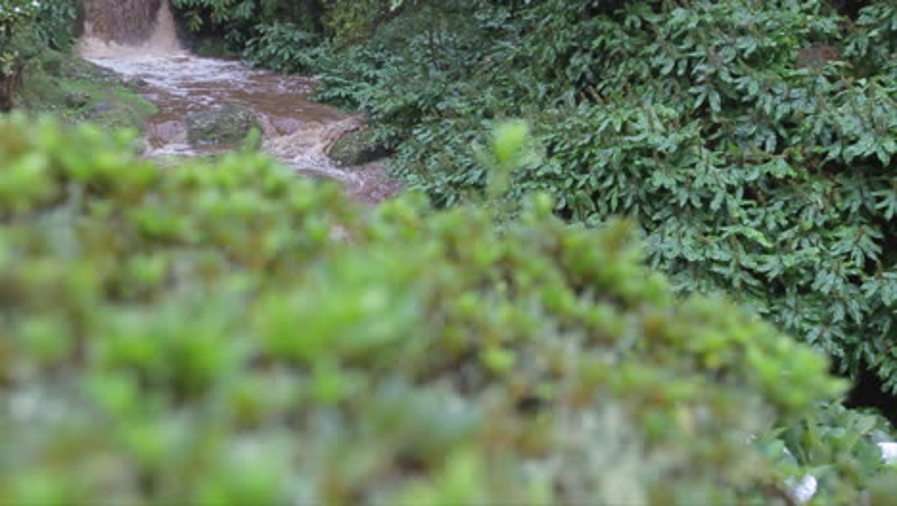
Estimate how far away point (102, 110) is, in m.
9.586
